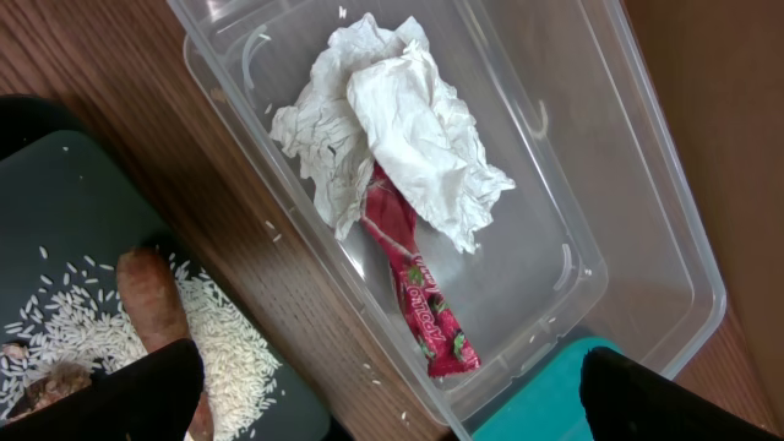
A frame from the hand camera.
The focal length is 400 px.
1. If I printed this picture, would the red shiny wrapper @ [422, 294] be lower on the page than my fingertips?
No.
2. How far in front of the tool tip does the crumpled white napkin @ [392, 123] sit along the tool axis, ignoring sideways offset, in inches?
6.2 inches.
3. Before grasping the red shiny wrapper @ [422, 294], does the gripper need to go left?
No.
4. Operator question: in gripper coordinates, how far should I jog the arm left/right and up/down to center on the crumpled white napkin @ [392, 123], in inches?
Left 0.1 inches, up 0.9 inches.
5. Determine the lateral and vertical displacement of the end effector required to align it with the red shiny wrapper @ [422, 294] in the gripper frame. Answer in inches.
Right 0.6 inches, down 2.4 inches.
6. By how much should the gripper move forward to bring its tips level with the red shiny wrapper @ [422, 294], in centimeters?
10.9 centimeters.
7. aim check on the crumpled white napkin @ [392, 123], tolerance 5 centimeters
Yes.
